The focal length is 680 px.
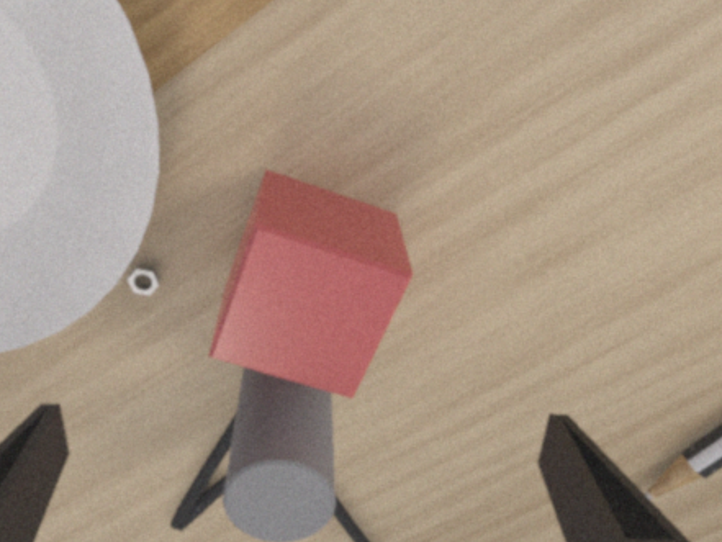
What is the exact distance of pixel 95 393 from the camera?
0.26 m

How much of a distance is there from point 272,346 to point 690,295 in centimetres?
15.7

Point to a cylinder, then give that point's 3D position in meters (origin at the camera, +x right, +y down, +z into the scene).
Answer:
[280,459], at (-0.023, 0.055, 0.198)

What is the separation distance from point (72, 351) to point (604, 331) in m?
0.20

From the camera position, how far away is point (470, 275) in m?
0.25

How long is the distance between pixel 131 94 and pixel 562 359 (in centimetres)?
18.3

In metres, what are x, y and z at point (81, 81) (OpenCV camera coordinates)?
(-0.084, -0.057, 0.199)

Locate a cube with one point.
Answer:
(311, 285)

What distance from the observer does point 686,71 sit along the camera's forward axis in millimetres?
220

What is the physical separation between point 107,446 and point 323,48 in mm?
182

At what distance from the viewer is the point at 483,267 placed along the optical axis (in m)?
0.25

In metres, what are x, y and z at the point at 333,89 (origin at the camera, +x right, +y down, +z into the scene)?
(-0.009, -0.057, 0.215)

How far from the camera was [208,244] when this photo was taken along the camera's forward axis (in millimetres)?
237

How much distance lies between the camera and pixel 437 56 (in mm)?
213

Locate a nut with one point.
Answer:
(141,285)

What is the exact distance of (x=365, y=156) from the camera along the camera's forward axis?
22.6cm

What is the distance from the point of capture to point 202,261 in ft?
0.79
